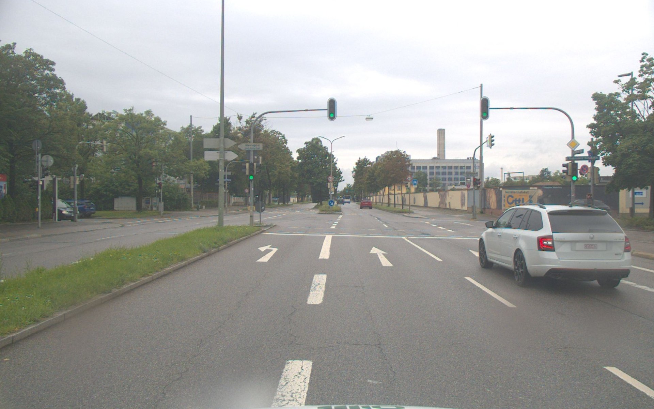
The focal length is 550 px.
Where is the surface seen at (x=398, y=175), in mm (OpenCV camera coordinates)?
(7700, -2904, 63952)

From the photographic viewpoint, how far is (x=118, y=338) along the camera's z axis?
5.88m

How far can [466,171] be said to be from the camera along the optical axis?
1765 inches

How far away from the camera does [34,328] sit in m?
5.92

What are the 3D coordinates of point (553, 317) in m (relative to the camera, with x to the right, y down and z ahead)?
(3.00, 1.50, 7.45)

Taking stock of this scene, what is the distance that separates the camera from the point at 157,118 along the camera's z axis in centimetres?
5632

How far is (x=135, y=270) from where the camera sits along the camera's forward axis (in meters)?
9.71

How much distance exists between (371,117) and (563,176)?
1017 inches

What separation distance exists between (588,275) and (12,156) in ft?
100

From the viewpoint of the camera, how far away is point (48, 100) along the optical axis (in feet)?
118

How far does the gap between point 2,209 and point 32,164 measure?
4.53m

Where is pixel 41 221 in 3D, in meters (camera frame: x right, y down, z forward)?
(-18.21, 1.19, 34.43)

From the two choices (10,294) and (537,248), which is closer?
(10,294)

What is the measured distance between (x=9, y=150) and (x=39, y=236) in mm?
10588

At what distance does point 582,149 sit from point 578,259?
746 inches

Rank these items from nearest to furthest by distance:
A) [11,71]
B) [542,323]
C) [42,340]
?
[42,340] → [542,323] → [11,71]

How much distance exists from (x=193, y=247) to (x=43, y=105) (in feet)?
83.4

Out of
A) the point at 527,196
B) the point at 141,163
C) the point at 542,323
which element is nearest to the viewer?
the point at 542,323

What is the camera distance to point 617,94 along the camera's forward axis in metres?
28.6

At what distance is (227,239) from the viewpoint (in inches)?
667

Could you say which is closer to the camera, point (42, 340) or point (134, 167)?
point (42, 340)

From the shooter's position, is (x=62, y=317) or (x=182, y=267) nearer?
(x=62, y=317)

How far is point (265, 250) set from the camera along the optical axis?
16093mm
